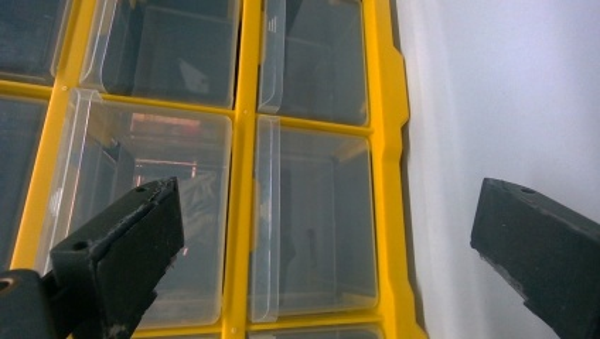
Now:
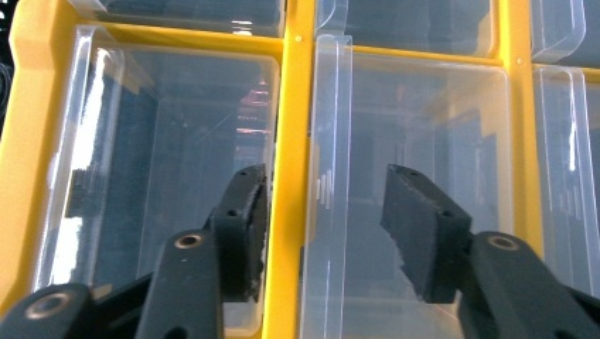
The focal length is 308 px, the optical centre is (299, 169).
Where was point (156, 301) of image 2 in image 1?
on the gripper
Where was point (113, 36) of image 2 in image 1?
out of view
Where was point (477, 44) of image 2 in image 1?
[219, 98]
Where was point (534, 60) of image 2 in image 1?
[259, 111]
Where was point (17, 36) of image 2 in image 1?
out of view
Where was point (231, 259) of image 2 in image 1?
on the gripper
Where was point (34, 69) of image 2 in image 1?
out of view
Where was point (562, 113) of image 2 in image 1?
[268, 148]
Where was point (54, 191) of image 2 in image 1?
out of view
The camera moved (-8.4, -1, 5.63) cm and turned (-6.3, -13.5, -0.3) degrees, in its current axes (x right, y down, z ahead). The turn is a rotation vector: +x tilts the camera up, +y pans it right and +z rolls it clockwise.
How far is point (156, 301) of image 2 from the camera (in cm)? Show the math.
Same point in image 1: it moves with the camera, so can't triangulate
Depth ~ 5.2 cm
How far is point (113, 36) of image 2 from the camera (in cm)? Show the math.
Same point in image 1: out of view, so can't triangulate
Depth ~ 12.3 cm
